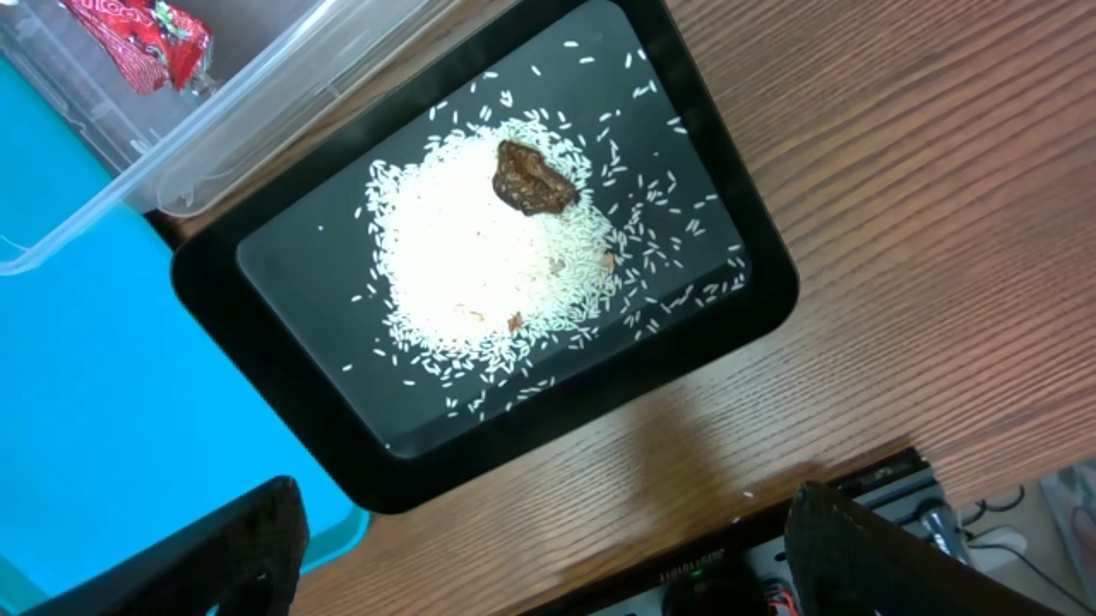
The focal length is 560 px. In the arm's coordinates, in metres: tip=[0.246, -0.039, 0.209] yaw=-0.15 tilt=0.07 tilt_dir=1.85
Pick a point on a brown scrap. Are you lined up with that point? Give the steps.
Brown scrap: at (531, 185)
Where the gripper would land: (558, 229)
Error right in the image ≈ -0.014 m
Error up in the image ≈ 0.023 m
Image right, in the arm's axes = (cos(yaw), sin(yaw)) = (cos(-0.15), sin(-0.15)) = (0.989, -0.149)
Image up, in the arm's axes = (-sin(yaw), cos(yaw)) = (0.149, 0.989)
Move = error right × image right + error up × image up = -0.014 × (0.989, -0.149) + 0.023 × (0.149, 0.989) = (-0.010, 0.025) m
Target = tip + move = (0.246, -0.039) + (-0.010, 0.025) = (0.236, -0.014) m
Length of the move = √((-0.010)² + 0.025²) = 0.027 m
Lined up (within 0.02 m)? 0.027 ≥ 0.02, so no
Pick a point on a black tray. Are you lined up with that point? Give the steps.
Black tray: at (268, 274)
Where the gripper would land: (558, 229)
Error right in the image ≈ -0.165 m
Error up in the image ≈ -0.030 m
Image right, in the arm's axes = (cos(yaw), sin(yaw)) = (cos(-0.15), sin(-0.15)) = (0.989, -0.149)
Image up, in the arm's axes = (-sin(yaw), cos(yaw)) = (0.149, 0.989)
Move = error right × image right + error up × image up = -0.165 × (0.989, -0.149) + (-0.030) × (0.149, 0.989) = (-0.168, -0.005) m
Target = tip + move = (0.246, -0.039) + (-0.168, -0.005) = (0.078, -0.044) m
Length of the move = √((-0.168)² + (-0.005)²) = 0.168 m
Lined up (within 0.02 m)? 0.168 ≥ 0.02, so no
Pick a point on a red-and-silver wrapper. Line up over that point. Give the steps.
Red-and-silver wrapper: at (158, 41)
Where the gripper would land: (558, 229)
Error right in the image ≈ -0.167 m
Error up in the image ≈ 0.087 m
Image right, in the arm's axes = (cos(yaw), sin(yaw)) = (cos(-0.15), sin(-0.15)) = (0.989, -0.149)
Image up, in the arm's axes = (-sin(yaw), cos(yaw)) = (0.149, 0.989)
Move = error right × image right + error up × image up = -0.167 × (0.989, -0.149) + 0.087 × (0.149, 0.989) = (-0.152, 0.111) m
Target = tip + move = (0.246, -0.039) + (-0.152, 0.111) = (0.094, 0.072) m
Length of the move = √((-0.152)² + 0.111²) = 0.188 m
Lined up before the move (within 0.02 m)? 0.188 ≥ 0.02, so no
